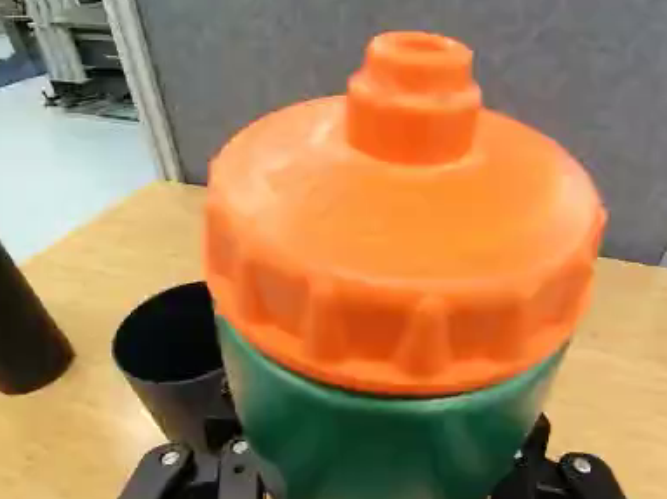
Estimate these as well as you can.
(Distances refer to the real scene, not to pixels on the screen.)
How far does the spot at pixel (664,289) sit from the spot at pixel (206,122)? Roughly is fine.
Roughly 75 centimetres.
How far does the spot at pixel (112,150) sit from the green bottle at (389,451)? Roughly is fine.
Roughly 316 centimetres.
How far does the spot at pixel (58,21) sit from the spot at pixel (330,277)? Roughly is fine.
Roughly 372 centimetres.
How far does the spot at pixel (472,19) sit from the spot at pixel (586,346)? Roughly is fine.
Roughly 42 centimetres.
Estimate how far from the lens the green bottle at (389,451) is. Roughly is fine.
It's roughly 6 centimetres from the lens.
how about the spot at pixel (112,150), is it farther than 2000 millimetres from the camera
Yes.
